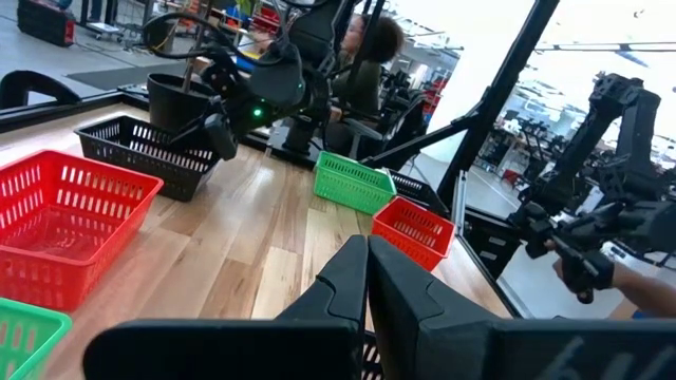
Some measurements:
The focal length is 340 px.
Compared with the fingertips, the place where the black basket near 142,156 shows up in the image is higher.
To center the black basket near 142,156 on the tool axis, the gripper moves 265 mm to the left and 50 mm down.
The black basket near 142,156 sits 424 mm from the gripper's fingertips.
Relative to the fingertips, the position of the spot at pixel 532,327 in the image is lower.
